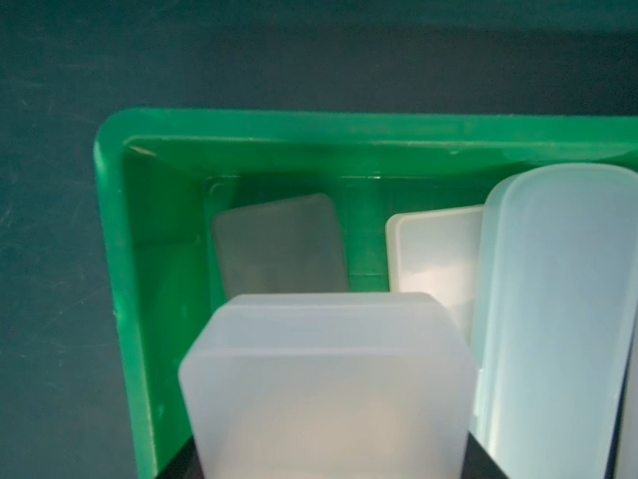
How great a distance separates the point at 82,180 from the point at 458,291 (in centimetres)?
23.6

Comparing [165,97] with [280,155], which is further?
[165,97]

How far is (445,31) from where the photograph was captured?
154 mm

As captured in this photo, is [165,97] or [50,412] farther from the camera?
[50,412]

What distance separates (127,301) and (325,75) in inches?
5.85

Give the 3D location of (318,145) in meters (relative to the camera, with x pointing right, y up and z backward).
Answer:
(0.000, 0.037, -0.117)

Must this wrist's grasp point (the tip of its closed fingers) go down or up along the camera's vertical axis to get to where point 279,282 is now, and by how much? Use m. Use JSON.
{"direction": "up", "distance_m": 0.032}

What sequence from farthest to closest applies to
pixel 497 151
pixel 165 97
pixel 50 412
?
pixel 50 412 → pixel 165 97 → pixel 497 151

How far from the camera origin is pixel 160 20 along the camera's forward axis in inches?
6.55

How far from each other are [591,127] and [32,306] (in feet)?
1.068

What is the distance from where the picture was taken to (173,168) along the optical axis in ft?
0.482

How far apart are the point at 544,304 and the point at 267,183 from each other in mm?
165

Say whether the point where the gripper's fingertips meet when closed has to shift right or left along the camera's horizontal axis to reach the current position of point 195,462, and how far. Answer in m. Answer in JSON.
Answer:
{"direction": "left", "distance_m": 0.035}

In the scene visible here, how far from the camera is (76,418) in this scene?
0.196 meters

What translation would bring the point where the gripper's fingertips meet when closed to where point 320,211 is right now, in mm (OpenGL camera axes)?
(-6, 68, -54)

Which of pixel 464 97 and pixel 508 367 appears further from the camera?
pixel 464 97

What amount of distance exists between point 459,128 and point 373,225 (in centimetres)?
7.1

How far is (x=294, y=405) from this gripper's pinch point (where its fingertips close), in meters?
0.045

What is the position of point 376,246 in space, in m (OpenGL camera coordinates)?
(0.037, -0.005, -0.167)

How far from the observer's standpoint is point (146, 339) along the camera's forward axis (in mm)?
124

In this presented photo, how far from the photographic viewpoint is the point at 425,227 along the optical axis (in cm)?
14.8

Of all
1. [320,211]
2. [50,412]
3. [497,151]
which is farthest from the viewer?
[50,412]

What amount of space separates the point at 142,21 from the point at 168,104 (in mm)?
44

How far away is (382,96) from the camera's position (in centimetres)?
16.0

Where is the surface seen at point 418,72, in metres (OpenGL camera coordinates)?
(0.059, 0.091, -0.157)

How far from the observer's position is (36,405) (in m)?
0.196

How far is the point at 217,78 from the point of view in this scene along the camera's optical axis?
0.167 m
